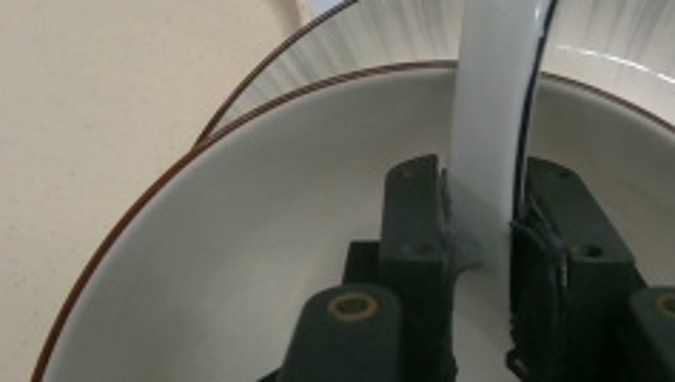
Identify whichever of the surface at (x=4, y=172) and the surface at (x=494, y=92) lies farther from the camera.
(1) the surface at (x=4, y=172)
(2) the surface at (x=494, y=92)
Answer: (1)
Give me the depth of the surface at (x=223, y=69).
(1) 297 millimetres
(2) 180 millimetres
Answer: (2)
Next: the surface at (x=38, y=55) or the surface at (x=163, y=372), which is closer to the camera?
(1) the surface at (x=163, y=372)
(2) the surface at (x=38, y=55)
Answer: (1)
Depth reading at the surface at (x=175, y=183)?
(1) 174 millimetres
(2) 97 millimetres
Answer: (2)
